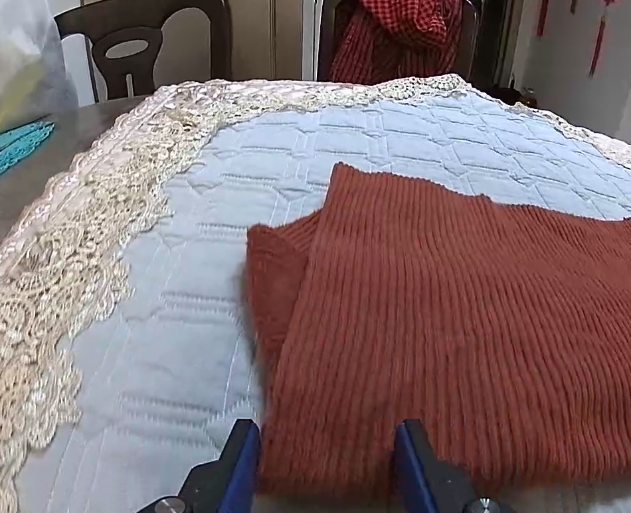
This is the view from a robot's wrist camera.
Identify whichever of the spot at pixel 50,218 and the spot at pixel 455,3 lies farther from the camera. The spot at pixel 455,3
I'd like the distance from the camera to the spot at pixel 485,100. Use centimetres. About 47.7 cm
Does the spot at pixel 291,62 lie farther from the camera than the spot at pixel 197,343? Yes
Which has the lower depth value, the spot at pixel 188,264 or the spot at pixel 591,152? The spot at pixel 188,264
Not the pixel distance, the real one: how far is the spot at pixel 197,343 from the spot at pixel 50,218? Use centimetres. About 19.9 cm
